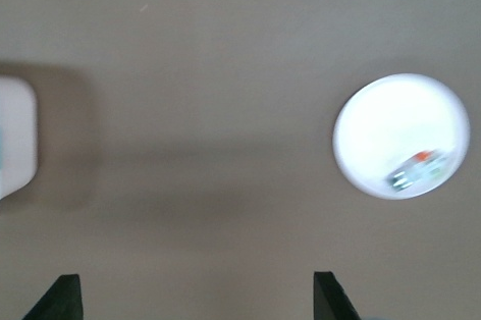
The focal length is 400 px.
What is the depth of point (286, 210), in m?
0.64
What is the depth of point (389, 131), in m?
0.60
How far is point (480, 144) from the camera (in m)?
0.58
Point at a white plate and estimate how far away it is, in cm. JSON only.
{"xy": [403, 115], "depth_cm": 59.0}
